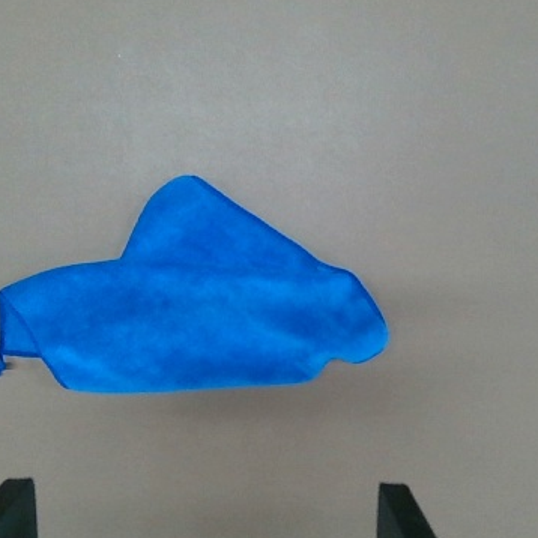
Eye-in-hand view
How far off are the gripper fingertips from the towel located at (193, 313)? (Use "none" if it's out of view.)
14.8 inches
